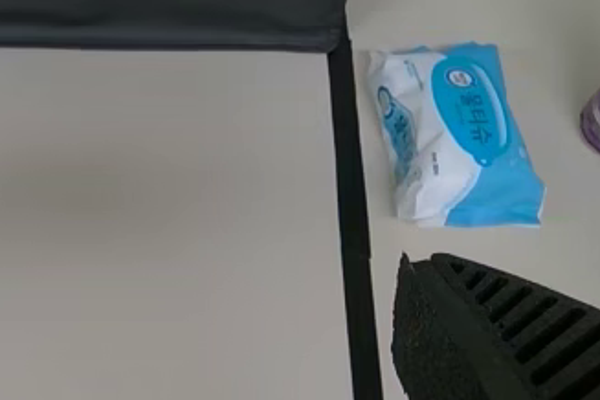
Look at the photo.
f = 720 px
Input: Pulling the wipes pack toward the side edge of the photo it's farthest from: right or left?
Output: Left.
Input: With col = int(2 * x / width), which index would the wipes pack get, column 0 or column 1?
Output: Column 1.
